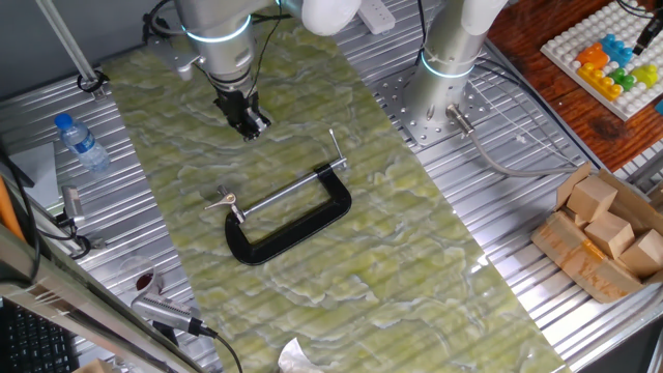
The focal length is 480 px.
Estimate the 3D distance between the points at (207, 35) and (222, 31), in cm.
2.2
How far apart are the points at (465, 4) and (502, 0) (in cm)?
8.6
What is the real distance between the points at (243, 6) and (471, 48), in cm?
54.2
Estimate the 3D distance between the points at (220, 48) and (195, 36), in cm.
3.8
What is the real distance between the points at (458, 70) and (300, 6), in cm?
55.2
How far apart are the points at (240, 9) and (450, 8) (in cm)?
47.0
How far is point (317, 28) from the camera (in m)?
0.637
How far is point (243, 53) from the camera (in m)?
0.724
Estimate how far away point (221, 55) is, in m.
0.707
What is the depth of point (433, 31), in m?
1.023
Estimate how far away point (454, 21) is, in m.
0.957
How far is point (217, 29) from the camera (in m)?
0.662
